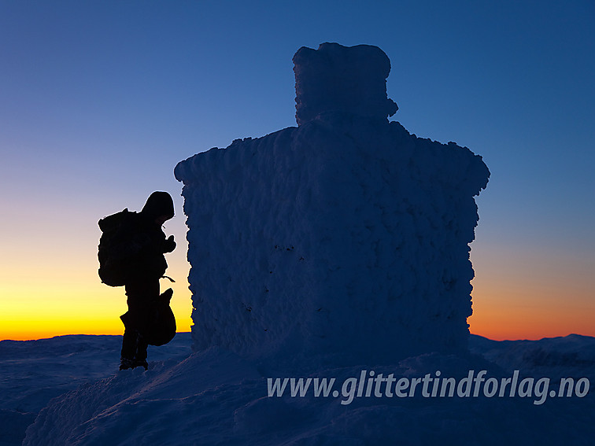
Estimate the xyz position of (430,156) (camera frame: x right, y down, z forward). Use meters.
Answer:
(1.47, -0.74, 5.74)

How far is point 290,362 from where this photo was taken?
476cm

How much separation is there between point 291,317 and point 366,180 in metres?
1.58

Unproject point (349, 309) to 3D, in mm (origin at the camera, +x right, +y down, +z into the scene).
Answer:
(505, 836, 5000)

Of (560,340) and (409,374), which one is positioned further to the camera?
(560,340)

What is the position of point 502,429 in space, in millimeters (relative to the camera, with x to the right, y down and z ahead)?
(1199, 1211, 3054)

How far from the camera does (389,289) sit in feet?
17.5

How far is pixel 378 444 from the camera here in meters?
2.73

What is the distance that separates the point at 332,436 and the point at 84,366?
1519cm

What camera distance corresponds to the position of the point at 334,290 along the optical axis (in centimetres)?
490

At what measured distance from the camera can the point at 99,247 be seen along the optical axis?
21.9 feet

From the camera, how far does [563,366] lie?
49.6ft

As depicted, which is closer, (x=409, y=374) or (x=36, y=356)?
(x=409, y=374)

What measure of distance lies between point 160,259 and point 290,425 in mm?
4001

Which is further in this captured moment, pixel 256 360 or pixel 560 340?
pixel 560 340

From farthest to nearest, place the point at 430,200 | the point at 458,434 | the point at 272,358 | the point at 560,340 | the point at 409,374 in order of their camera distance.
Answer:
1. the point at 560,340
2. the point at 430,200
3. the point at 272,358
4. the point at 409,374
5. the point at 458,434

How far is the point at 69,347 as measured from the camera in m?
21.0

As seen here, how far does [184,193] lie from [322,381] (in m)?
3.72

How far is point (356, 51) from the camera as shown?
6538 mm

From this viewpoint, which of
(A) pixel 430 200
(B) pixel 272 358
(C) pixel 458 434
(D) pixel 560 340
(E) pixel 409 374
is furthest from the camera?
(D) pixel 560 340

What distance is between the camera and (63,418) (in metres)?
4.95

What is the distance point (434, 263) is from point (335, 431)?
3.40 m

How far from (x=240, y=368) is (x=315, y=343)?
74 cm
